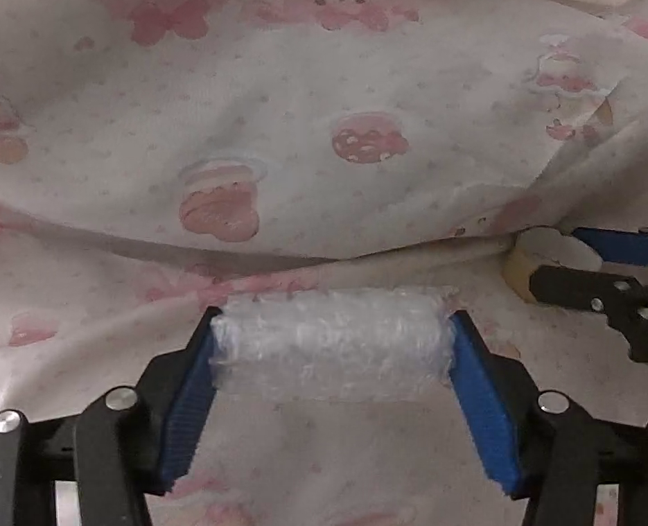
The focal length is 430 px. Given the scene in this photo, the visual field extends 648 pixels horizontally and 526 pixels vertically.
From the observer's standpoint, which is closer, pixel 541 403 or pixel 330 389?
pixel 541 403

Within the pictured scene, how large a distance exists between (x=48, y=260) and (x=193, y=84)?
0.109 metres

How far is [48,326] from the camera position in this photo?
0.154 meters

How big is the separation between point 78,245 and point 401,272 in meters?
0.148

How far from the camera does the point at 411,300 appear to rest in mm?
118

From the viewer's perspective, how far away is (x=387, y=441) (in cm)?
14.5

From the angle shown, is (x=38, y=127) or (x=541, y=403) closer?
(x=541, y=403)

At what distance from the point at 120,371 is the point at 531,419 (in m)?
0.139

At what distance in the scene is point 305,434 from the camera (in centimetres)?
14.3

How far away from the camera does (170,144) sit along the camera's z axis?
154 millimetres

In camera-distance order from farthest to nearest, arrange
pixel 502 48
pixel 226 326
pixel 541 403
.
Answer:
pixel 502 48 → pixel 226 326 → pixel 541 403

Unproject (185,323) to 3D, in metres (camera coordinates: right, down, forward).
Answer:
(-0.054, 0.024, 0.160)

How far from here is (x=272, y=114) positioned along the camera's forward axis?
0.159 m

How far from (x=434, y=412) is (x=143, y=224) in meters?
0.134

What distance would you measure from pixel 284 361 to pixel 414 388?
0.120 feet

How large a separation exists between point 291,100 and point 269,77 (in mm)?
14

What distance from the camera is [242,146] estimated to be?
157mm

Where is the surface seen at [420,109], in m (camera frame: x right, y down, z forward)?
(0.039, -0.062, 0.162)

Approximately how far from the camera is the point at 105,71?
15.3cm

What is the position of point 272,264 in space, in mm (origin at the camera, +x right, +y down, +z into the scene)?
(-21, 1, 174)

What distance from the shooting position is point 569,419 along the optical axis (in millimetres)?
66

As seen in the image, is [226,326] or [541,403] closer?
[541,403]

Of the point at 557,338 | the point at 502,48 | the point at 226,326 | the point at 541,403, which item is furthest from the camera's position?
the point at 557,338
